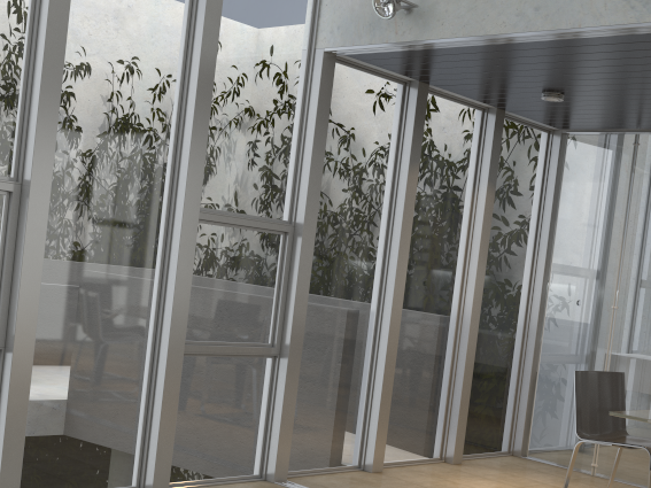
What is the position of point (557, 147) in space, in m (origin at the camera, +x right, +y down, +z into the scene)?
(1.89, -0.78, 8.27)

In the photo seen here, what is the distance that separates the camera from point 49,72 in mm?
5063

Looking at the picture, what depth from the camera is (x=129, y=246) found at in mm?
5573

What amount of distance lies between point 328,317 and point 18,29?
105 inches

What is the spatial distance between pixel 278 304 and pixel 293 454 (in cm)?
100

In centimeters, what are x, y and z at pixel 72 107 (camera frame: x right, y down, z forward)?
(-127, -68, 529)

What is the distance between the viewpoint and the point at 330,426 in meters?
6.77

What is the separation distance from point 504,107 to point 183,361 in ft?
10.5

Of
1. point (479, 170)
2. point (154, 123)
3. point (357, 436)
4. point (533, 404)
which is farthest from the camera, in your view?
point (533, 404)

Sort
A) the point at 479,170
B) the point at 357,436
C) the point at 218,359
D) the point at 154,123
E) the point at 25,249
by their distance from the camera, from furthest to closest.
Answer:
the point at 479,170, the point at 357,436, the point at 218,359, the point at 154,123, the point at 25,249

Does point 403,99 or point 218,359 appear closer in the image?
point 218,359

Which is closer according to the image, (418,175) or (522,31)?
(522,31)

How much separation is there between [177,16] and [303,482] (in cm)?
290

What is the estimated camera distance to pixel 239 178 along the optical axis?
6076mm

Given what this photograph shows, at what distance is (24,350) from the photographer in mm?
5049

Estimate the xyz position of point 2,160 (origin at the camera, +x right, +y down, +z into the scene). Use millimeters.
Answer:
(-1550, -398, 5041)

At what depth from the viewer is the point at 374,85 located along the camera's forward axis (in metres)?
6.84

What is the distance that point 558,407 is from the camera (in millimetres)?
8033

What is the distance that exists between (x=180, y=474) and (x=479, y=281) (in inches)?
112

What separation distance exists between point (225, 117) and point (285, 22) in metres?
0.74

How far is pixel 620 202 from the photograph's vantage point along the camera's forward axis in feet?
25.6

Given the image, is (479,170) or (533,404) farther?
(533,404)

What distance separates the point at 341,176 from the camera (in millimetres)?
6676
